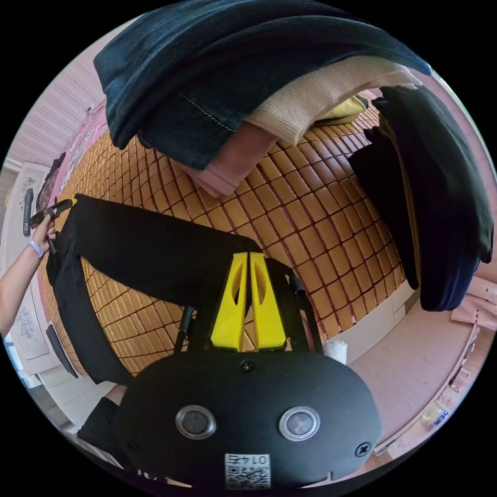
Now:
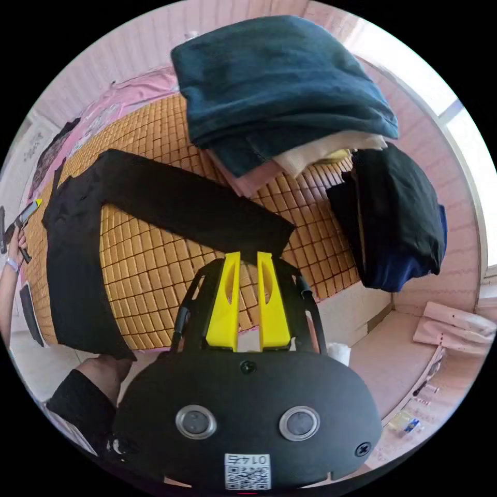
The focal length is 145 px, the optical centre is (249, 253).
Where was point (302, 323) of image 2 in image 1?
on the gripper
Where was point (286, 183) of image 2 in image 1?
[287, 160]
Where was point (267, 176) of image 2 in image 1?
[250, 154]
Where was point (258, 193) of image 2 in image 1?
[248, 184]
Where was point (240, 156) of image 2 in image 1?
[190, 134]
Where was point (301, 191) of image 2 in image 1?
[311, 167]
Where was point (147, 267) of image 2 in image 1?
[136, 307]
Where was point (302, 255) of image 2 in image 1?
[328, 264]
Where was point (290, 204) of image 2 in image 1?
[299, 189]
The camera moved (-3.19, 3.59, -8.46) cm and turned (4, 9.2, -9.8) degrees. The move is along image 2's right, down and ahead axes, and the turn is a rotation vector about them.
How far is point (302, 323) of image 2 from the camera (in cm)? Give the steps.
Match in image 1: it moves with the camera, so can't triangulate
Depth by eye: about 6.4 cm
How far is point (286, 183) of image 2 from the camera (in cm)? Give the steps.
Match in image 1: (287, 160)
Lens distortion: too large to triangulate
Depth by eye: about 27.2 cm
